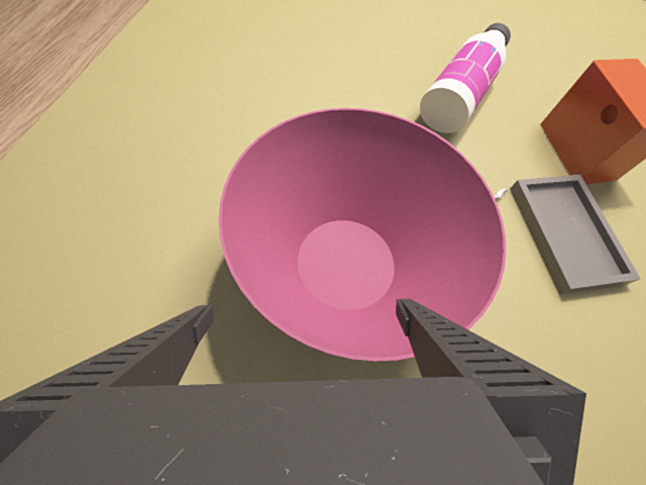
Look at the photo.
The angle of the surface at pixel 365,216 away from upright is 39°.
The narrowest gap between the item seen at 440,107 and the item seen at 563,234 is 0.071 metres.
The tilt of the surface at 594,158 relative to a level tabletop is 90°.
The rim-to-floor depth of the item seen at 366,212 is 0.076 metres.
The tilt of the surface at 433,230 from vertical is 35°.
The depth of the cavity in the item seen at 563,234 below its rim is 0.008 metres.
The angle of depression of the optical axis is 62°.
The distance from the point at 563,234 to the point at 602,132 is 0.098 metres.
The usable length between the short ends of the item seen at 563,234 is 0.095 metres.
